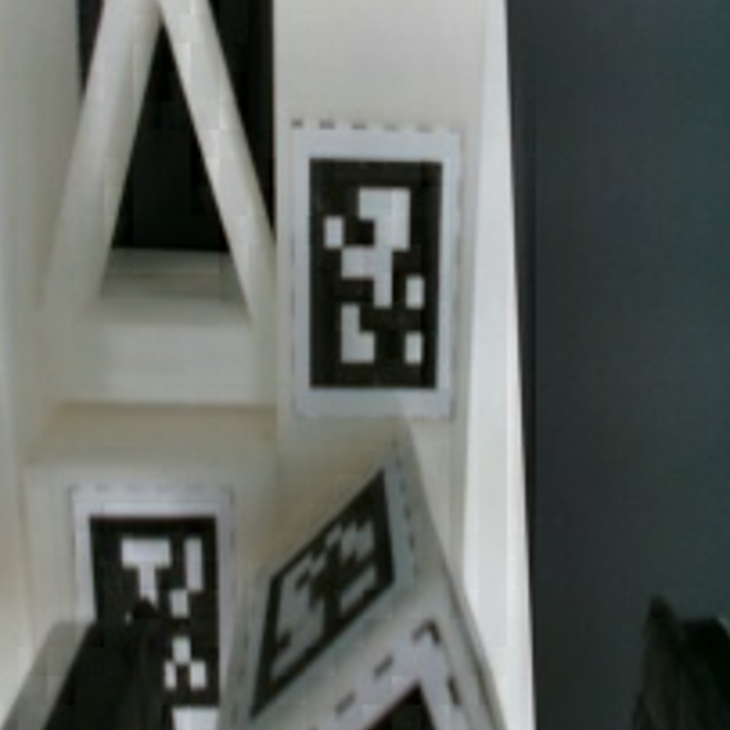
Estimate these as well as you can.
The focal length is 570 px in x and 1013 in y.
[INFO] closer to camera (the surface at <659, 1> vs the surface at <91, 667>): The surface at <91, 667>.
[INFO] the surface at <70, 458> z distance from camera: 9 cm.
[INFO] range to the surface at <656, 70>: 17 cm.
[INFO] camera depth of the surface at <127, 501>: 9 cm.
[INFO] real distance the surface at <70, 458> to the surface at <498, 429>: 11 cm.
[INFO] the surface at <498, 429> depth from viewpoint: 16 cm.
